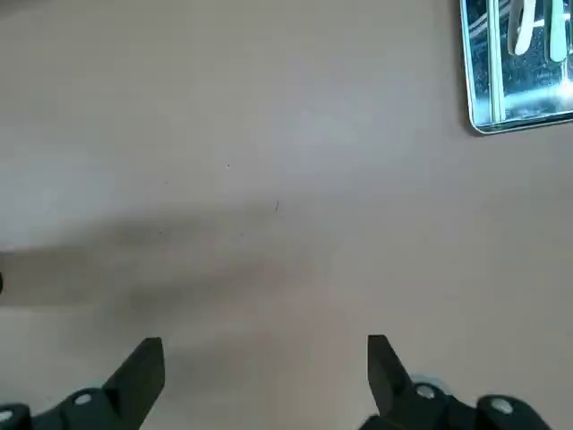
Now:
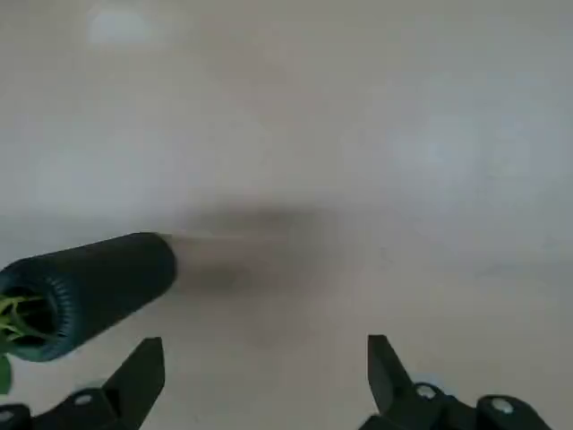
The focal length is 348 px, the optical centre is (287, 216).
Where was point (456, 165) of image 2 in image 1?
[198, 160]
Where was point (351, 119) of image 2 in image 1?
[112, 136]
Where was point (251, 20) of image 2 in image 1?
[13, 64]
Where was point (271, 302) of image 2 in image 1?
[85, 290]
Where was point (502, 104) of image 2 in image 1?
[221, 109]
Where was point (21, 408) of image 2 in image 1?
on the gripper
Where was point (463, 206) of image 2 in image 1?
[210, 191]
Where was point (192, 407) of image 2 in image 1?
[41, 389]
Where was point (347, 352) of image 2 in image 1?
[152, 318]
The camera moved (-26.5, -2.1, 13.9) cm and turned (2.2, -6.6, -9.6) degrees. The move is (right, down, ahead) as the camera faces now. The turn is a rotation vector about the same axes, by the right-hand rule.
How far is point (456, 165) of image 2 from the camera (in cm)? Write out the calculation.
In image 1: (198, 160)
Lens distortion: small
With the camera's turn undone = (198, 160) rotated by (-2.2, 6.6, 9.6) degrees = (249, 164)
Shift in x = 249 - 456 = -207 px
Pixels from centre = 249 - 287 = -38 px
Depth = (focal length × move right - pixels from centre × move ahead) / shift = (348 × (-26.5) - (-38) × 13.9) / (-207) = (-9222 - (-528.2)) / (-207) = -8693.8 / (-207) = 42.0 cm
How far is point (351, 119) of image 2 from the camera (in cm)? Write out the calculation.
In image 1: (112, 136)
Lens distortion: small
With the camera's turn undone = (112, 136) rotated by (-2.2, 6.6, 9.6) degrees = (174, 130)
Shift in x = 174 - 351 = -177 px
Pixels from centre = 174 - 287 = -113 px
Depth = (focal length × move right - pixels from centre × move ahead) / shift = (348 × (-26.5) - (-113) × 13.9) / (-177) = (-9222 - (-1570.7)) / (-177) = -7651.3 / (-177) = 43.2 cm
